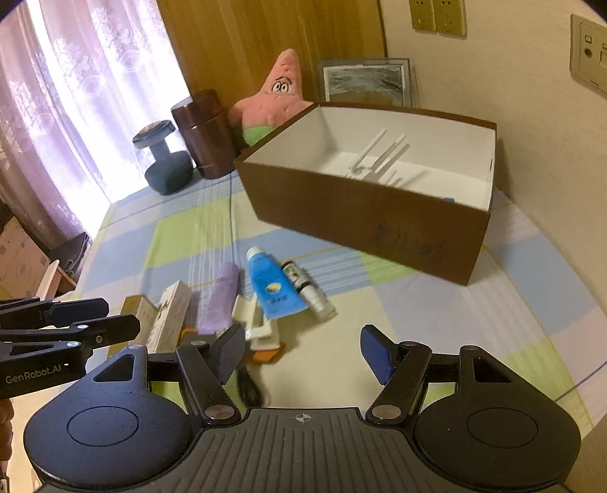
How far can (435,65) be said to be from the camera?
42.2 centimetres

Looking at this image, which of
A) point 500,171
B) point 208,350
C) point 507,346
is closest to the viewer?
point 208,350

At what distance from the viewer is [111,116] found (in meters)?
1.146

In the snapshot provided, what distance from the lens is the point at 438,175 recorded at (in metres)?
0.447

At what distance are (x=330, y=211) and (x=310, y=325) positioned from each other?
0.459 feet

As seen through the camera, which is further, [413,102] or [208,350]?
[413,102]

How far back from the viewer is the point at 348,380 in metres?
0.271

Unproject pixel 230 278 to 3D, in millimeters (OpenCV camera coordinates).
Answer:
(-94, 20, 368)

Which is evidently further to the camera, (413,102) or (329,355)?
(413,102)

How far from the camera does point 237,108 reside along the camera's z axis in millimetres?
565

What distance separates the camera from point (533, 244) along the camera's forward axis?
1.029 feet

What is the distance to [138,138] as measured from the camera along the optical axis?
514mm

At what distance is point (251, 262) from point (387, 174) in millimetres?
290

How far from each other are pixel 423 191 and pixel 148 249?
1.662 feet

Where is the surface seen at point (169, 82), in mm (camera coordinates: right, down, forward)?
(-687, -933, 1135)

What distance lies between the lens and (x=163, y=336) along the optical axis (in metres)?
0.305

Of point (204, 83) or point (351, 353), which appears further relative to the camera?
point (204, 83)

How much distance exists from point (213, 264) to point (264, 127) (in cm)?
30.9

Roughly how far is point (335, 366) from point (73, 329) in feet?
0.797

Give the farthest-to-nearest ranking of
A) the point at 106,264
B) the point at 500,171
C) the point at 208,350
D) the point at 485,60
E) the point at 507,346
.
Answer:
the point at 106,264
the point at 500,171
the point at 485,60
the point at 507,346
the point at 208,350

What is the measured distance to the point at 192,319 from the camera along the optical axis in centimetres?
36.4

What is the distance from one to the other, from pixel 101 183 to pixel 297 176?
1636mm

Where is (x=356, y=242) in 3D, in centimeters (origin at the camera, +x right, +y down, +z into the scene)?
(7.0, -2.7, 36.6)
